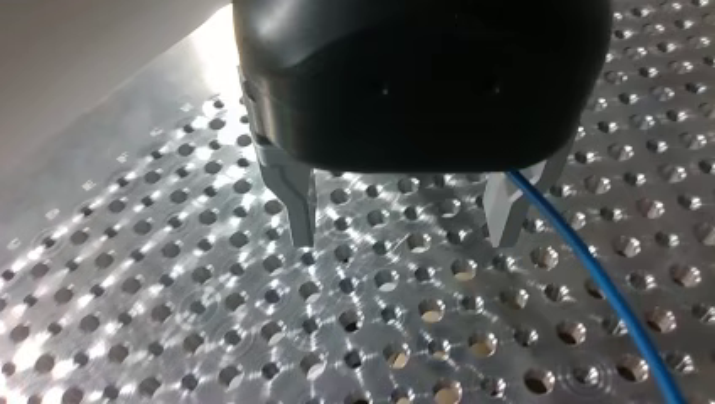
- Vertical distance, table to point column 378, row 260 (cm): 0.0
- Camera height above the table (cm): 16.6
